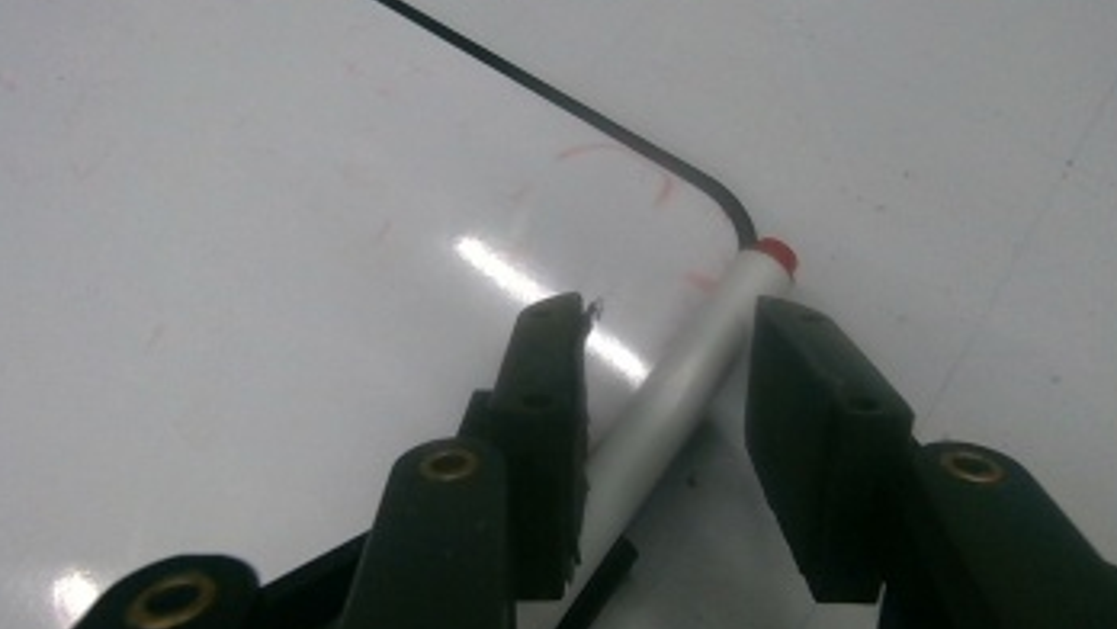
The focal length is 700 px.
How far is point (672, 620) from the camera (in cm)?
10.2
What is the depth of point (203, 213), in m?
0.132
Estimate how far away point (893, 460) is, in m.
0.072
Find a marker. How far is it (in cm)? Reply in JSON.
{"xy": [630, 460], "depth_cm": 10.8}
